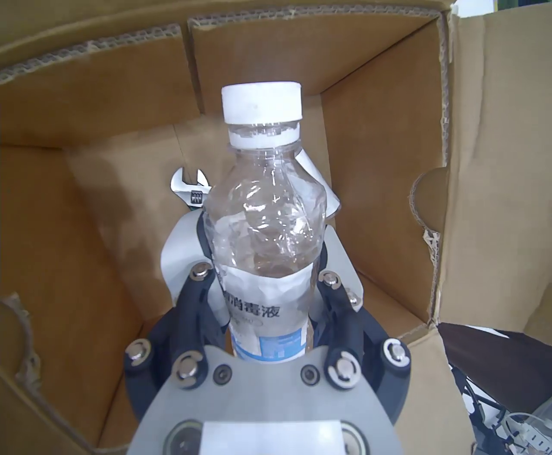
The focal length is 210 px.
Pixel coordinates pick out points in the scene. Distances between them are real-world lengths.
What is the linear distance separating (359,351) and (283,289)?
42 mm

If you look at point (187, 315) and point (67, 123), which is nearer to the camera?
point (187, 315)

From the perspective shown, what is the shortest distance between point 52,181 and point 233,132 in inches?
8.02

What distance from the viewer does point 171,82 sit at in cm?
12.7

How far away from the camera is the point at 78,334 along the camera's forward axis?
161 millimetres

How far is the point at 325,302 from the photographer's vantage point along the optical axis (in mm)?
91

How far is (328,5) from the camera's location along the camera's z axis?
90 mm

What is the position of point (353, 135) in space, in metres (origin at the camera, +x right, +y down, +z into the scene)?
(0.089, -0.099, 0.212)

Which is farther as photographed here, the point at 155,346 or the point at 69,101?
the point at 69,101

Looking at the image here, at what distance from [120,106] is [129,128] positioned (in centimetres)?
6.2

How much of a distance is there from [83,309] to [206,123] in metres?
0.221

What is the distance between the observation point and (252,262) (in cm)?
9.5

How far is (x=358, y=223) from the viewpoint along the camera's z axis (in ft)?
0.814

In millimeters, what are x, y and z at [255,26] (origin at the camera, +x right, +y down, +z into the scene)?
(-6, -97, 93)

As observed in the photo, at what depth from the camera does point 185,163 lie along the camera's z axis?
9.30 inches

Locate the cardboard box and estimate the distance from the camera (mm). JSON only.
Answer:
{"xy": [387, 172], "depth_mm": 184}

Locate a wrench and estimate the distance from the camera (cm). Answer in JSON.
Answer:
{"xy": [187, 187], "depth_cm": 23.6}

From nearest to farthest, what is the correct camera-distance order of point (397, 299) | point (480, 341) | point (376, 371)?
point (376, 371) → point (397, 299) → point (480, 341)

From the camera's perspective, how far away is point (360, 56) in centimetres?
15.3

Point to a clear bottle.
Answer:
(262,207)
